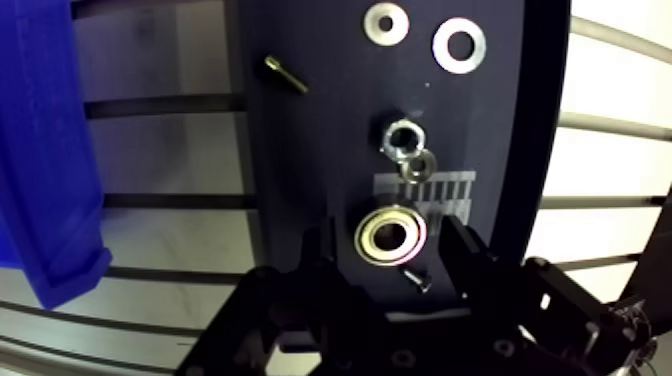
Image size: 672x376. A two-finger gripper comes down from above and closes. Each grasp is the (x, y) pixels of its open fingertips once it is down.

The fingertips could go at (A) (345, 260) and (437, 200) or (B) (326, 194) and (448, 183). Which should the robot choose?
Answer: A

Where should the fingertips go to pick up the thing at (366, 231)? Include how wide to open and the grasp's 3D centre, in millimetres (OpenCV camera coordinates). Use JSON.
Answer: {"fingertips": [[348, 256], [432, 201]], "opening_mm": 50, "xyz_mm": [33, 18, 184]}

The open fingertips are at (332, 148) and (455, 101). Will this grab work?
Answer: Yes

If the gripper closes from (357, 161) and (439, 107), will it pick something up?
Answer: Yes

